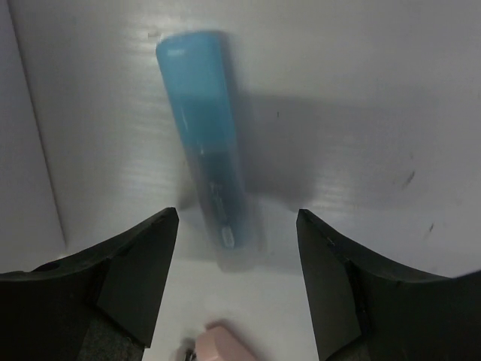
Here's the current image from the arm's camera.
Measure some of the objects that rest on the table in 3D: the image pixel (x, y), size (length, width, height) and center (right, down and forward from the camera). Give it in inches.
blue glue stick: [191, 66], [3.9, 0.9, 0.6], [-0.5, -0.4, 5.2] in

